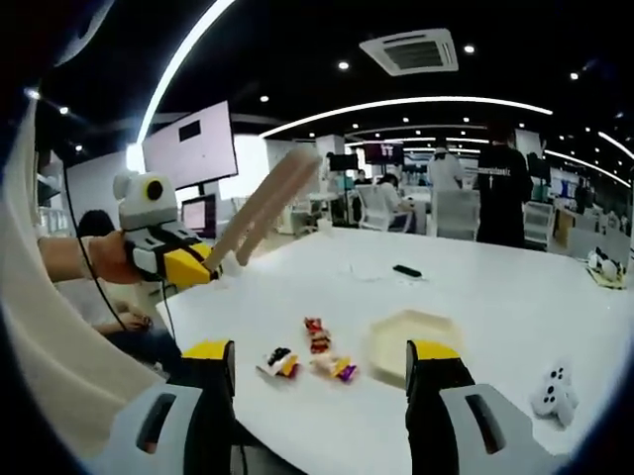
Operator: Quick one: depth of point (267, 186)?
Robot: That's 11.2 centimeters.
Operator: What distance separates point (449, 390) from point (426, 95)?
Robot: Roughly 432.5 centimeters in a straight line.
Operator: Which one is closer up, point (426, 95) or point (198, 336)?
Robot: Pretty sure it's point (198, 336).
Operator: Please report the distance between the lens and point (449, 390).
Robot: Roughly 5.0 centimeters.
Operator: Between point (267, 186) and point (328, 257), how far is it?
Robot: About 82.8 centimeters.
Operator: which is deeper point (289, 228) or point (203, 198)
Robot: It would be point (289, 228).
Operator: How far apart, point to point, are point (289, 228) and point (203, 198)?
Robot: Close to 332.1 centimeters.
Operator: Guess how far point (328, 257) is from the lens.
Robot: About 93.3 centimeters from the camera.
